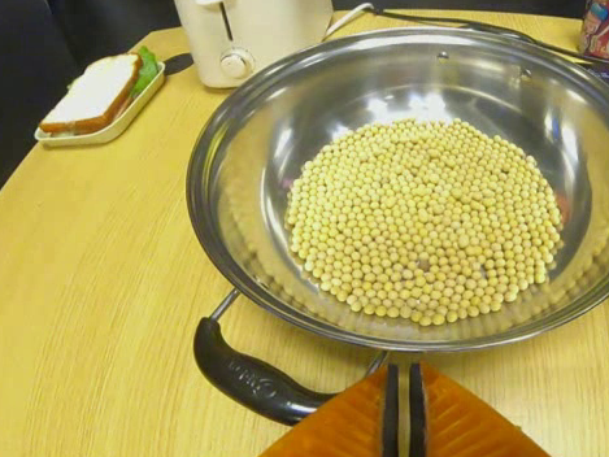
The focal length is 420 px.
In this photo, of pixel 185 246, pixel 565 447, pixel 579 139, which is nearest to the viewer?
pixel 565 447

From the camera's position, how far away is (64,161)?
0.391 metres

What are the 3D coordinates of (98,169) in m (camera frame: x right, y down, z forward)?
(-0.205, -0.058, 0.366)

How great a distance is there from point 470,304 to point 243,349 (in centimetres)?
12.9

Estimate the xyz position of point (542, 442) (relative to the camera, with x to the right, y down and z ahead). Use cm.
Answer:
(10.5, 12.2, 15.2)

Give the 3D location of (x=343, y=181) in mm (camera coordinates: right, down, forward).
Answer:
(25, -35, 268)

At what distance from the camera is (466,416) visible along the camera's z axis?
10.4 centimetres

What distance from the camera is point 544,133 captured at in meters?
0.240

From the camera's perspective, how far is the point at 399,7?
0.575m

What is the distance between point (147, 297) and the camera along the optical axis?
0.864ft

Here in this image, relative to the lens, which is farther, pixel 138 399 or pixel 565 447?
pixel 138 399

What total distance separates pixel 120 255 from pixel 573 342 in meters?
0.304

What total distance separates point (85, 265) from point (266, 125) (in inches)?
7.32

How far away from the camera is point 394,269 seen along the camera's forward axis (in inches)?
8.75

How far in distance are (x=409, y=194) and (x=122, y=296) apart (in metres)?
0.210

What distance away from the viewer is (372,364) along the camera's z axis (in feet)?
0.663

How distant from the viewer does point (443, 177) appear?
0.254 meters

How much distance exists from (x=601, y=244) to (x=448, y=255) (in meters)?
0.085

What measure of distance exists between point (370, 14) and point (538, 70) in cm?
33.8

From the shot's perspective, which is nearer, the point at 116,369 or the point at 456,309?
the point at 456,309

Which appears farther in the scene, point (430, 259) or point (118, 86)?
point (118, 86)

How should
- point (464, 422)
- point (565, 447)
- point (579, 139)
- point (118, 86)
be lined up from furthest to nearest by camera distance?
point (118, 86), point (579, 139), point (565, 447), point (464, 422)

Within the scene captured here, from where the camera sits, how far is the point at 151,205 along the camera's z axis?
319 mm
